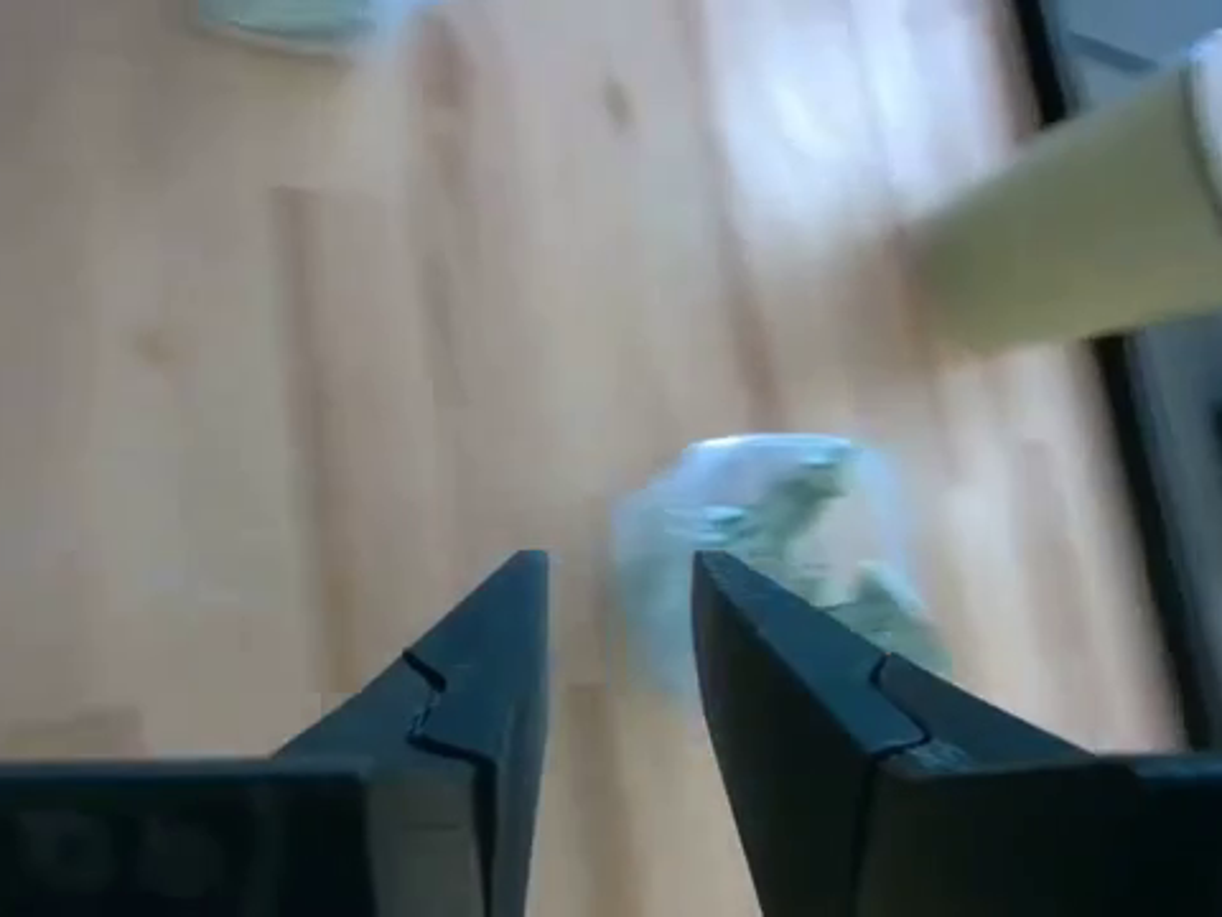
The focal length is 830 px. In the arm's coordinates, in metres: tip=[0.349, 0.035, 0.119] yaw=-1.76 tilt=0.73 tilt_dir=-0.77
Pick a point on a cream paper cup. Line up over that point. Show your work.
Cream paper cup: at (1126, 217)
Where the gripper would land: (383, 621)
Error right in the picture ≈ 0.238 m
Error up in the picture ≈ 0.142 m
Picture right, in the arm's axes = (cos(yaw), sin(yaw)) = (cos(-1.76), sin(-1.76)) = (-0.188, -0.982)
Picture up, in the arm's axes = (-sin(yaw), cos(yaw)) = (0.982, -0.188)
Move = error right × picture right + error up × picture up = 0.238 × (-0.188, -0.982) + 0.142 × (0.982, -0.188) = (0.095, -0.260) m
Goal = tip + move = (0.349, 0.035) + (0.095, -0.260) = (0.444, -0.225) m
Distance to move = √(0.095² + (-0.260)²) = 0.277 m
Lined up before the move (within 0.02 m)? 0.277 ≥ 0.02, so no
